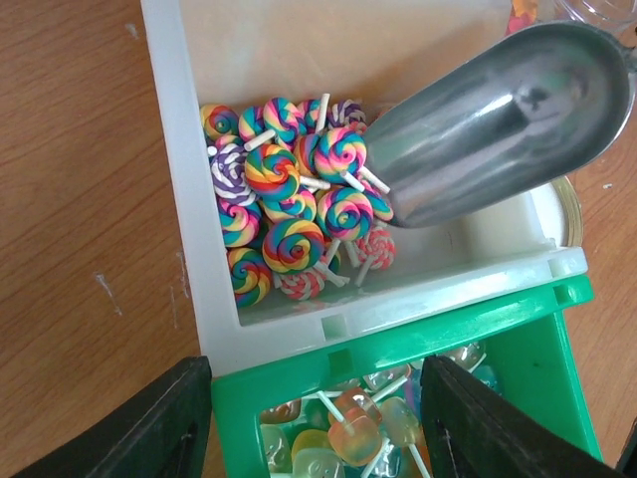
<question>Looking at the image, is the scoop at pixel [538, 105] situated on the gripper's left or right?</question>
<answer>Right, I think.</answer>
<question>Left of the end effector or right of it, where's the white bin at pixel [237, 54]?</question>
<answer>From what I can see, left.</answer>
<question>Quick check: fingertips to the scoop, along the approach axis, how far?</question>
<answer>Something like 8.1 cm.</answer>
<question>how far forward must the claw go to be level with the white bin</question>
<answer>Still 9.1 cm.</answer>
<question>To aim straight at the scoop, how far up or down in the end effector's frame should the gripper travel?</question>
<answer>A correction of 5.7 cm up.</answer>
<question>In the end effector frame, what up/down move lines me up with the white bin?</question>
<answer>Looks like 7.4 cm up.</answer>
